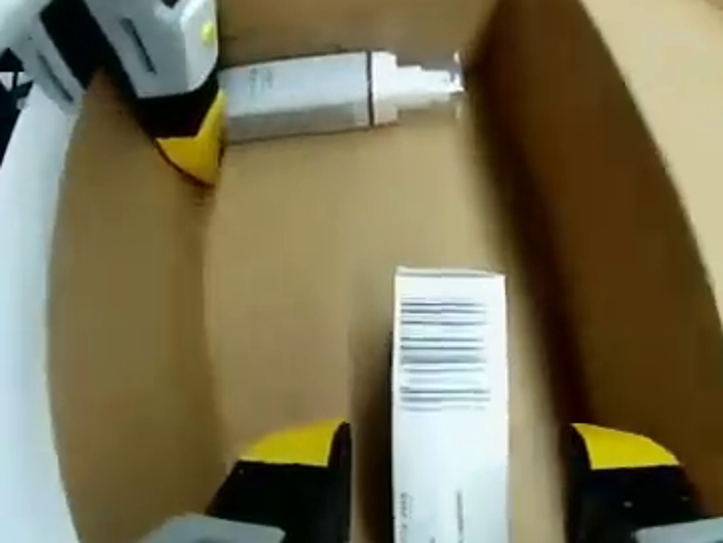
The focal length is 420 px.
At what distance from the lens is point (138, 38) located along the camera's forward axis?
0.313 feet

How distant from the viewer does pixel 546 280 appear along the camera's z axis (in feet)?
0.53

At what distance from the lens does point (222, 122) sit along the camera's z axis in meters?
0.16

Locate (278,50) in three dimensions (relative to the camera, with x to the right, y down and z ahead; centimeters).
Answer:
(-4.0, -9.6, 16.6)

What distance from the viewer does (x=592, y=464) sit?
7.8cm

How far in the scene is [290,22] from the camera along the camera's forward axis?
152 mm

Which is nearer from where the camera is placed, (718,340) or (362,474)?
(718,340)

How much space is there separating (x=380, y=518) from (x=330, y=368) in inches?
2.46

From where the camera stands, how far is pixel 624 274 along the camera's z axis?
108 mm

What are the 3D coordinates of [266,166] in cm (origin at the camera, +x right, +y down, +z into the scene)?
(-4.4, -4.7, 18.5)

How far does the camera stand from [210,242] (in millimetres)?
177

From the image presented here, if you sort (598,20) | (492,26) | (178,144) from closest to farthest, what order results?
(598,20) → (178,144) → (492,26)

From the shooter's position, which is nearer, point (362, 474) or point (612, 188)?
point (612, 188)

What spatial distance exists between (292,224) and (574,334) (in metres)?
0.12

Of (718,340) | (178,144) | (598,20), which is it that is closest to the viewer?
(718,340)

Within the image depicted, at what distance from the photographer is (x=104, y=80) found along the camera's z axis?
10.8 cm

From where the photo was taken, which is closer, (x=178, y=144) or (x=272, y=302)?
(x=178, y=144)

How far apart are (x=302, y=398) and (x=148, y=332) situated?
6.3 centimetres

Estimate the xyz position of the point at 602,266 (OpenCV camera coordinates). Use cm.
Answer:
(7.7, -0.1, 12.0)

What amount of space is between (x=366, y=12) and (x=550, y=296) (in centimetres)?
14.1

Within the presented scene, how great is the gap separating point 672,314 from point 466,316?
55mm

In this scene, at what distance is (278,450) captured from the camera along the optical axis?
94 millimetres

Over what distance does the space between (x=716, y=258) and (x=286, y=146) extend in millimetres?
173
